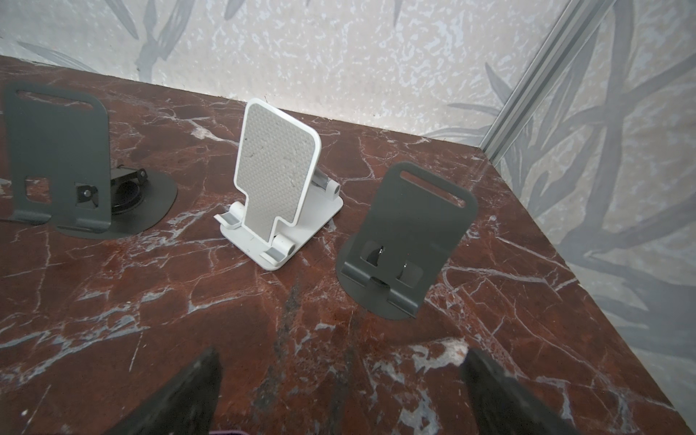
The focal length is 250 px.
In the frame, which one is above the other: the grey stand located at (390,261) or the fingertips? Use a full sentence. In the frame, the grey stand located at (390,261) is above the fingertips.
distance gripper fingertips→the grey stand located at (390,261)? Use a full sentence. From the fingertips, the distance to the grey stand located at (390,261) comes to 86 mm.
